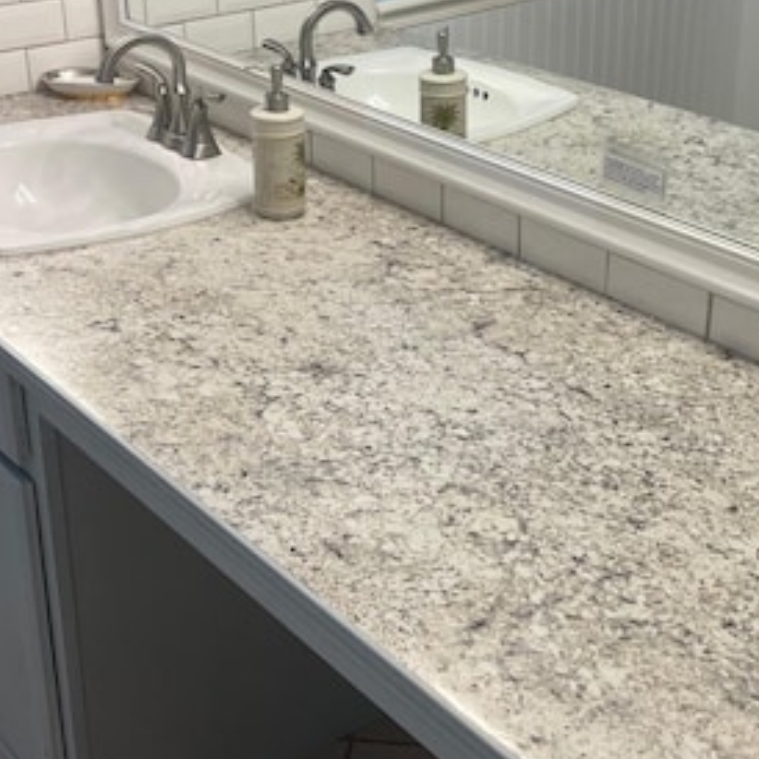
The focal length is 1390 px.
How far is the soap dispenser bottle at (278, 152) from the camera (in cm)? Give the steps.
Edges: (277, 64), (276, 221)
Actual size ≈ 20.4 cm
Apparent size = √((277 − 276)² + (221 − 64)²) = 157 px
Depth = focal length × actual size / apparent size = 1390 × 20.4 / 157 = 180.6 cm
